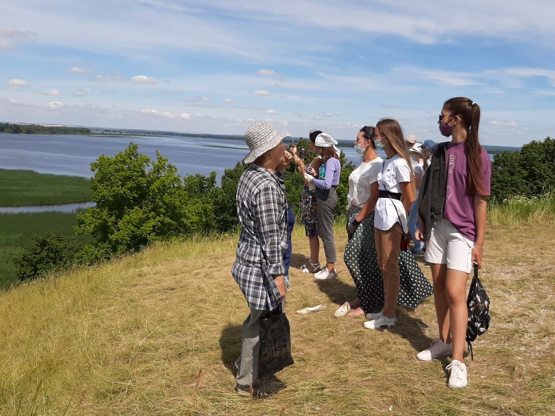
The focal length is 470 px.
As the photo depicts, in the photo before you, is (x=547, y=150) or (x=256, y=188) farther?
(x=547, y=150)

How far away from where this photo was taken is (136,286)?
676 centimetres

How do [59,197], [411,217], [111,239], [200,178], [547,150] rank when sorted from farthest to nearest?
[59,197], [200,178], [547,150], [111,239], [411,217]

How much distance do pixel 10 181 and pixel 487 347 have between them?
247 feet

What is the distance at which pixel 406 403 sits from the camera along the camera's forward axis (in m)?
3.11

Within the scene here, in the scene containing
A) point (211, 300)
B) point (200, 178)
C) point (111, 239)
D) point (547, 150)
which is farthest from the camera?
point (200, 178)

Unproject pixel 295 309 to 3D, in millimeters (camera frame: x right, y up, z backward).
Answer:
(200, -1132, -5286)

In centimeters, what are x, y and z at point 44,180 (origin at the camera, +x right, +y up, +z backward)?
(-3346, 394, -6948)

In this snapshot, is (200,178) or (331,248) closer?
(331,248)

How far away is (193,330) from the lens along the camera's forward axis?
473 cm

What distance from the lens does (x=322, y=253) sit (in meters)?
7.99

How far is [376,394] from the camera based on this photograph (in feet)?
10.6

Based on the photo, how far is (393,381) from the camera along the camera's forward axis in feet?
11.2

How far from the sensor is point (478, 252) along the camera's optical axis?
3.20 meters

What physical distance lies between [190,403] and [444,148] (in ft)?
8.21

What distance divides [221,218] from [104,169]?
9879 mm

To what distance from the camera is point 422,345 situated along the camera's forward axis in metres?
4.08

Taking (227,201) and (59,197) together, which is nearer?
(227,201)

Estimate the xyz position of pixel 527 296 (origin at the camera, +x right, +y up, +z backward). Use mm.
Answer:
(2766, -979, -5110)

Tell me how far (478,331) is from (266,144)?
2.01 m

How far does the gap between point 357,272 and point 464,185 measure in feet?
6.19

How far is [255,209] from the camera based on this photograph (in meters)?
3.02

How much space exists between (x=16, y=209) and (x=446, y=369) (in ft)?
191
